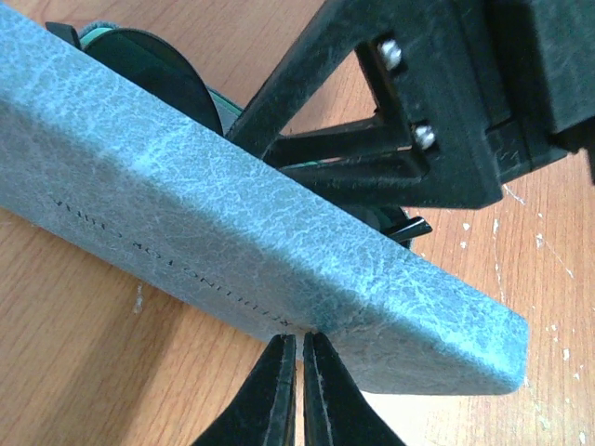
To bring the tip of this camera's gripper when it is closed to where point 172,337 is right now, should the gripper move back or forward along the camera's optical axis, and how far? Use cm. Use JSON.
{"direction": "forward", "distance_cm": 3.5}

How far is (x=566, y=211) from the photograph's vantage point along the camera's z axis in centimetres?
25.1

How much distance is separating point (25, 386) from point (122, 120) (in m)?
0.097

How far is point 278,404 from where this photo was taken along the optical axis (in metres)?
0.065

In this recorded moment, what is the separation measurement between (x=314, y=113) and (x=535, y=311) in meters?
0.168

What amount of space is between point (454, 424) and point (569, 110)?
0.472 ft

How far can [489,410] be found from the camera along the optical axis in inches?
6.75

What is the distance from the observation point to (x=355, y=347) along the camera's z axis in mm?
94

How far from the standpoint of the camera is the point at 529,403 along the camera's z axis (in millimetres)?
182

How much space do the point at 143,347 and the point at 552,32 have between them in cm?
14.0

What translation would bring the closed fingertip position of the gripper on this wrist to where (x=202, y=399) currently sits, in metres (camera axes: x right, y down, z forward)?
(-0.034, 0.027, 0.032)

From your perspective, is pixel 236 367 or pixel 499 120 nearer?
pixel 499 120

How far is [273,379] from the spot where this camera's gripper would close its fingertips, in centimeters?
2.6

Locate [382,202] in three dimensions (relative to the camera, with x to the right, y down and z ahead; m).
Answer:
(0.025, -0.006, 0.102)

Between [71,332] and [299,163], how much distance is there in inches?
3.89

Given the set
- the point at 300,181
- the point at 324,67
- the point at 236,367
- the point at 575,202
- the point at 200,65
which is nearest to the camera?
the point at 324,67

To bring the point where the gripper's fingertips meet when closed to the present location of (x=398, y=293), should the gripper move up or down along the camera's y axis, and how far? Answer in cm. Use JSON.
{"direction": "up", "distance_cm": 2.1}

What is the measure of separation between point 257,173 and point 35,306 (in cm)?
9.8

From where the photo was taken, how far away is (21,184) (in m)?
0.090

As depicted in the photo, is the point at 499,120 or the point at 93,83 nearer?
the point at 93,83

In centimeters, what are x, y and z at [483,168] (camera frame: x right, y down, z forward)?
(4.7, -1.4, 8.9)

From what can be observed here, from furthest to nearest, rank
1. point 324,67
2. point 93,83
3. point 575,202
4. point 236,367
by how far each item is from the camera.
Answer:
point 575,202
point 236,367
point 324,67
point 93,83

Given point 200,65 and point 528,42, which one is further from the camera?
point 200,65

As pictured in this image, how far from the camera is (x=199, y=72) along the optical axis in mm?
174

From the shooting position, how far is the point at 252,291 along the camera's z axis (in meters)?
0.089

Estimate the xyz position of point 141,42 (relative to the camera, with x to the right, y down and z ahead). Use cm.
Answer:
(-5.6, -6.7, 13.2)

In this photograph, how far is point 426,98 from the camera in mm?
83
